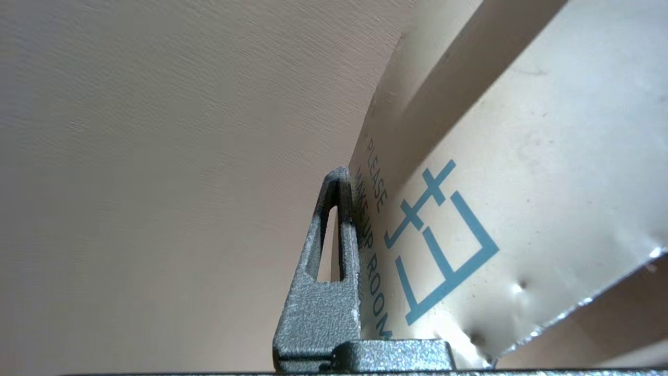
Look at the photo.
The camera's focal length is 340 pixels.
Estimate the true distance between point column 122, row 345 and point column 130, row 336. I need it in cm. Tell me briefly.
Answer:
Estimated: 1.5 cm.
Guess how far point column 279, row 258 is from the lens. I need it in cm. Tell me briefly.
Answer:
Point column 279, row 258 sits about 29.2 cm away.
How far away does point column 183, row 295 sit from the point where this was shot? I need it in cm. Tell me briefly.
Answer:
28.7 cm or so.
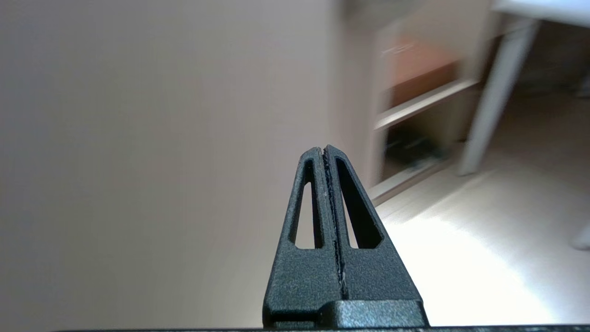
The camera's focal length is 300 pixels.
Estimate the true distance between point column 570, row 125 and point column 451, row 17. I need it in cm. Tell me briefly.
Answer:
Estimated: 107.1 cm.
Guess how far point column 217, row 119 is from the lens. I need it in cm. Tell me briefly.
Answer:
Point column 217, row 119 sits about 44.3 cm away.
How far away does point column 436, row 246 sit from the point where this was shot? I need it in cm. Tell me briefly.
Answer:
113.4 cm or so.
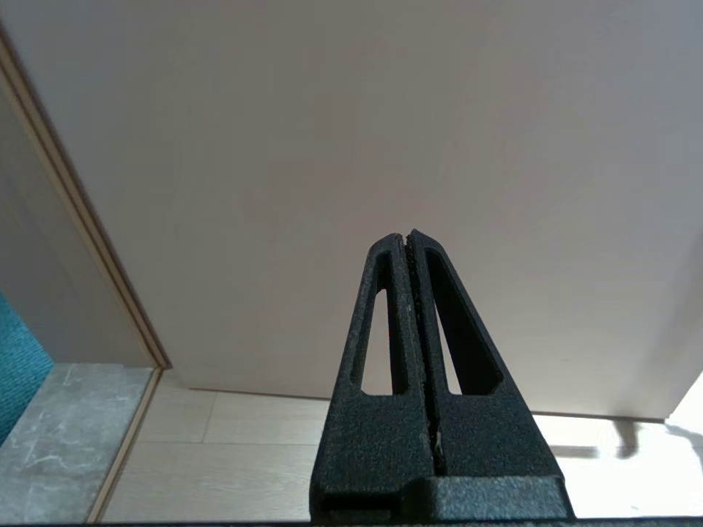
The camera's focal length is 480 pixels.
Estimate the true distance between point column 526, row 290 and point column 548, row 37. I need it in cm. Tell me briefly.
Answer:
Estimated: 35.5 cm.
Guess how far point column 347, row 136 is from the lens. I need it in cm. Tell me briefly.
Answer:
Point column 347, row 136 sits about 58.2 cm away.
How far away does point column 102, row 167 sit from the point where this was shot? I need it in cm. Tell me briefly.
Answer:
65.9 cm or so.
